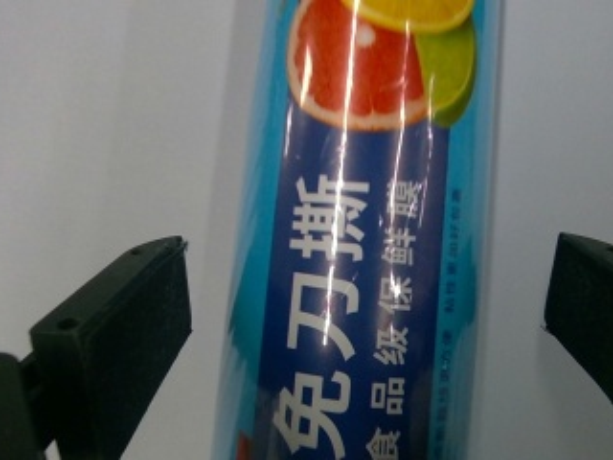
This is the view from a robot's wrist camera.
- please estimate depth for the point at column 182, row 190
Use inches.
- 5.8 in.
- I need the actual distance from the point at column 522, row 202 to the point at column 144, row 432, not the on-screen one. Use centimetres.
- 14.6 cm.
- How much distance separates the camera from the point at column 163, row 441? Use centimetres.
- 14.4 cm.
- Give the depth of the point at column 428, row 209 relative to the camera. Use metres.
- 0.079 m.
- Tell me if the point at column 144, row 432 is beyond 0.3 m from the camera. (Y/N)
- N.
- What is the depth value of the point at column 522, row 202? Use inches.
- 4.8 in.
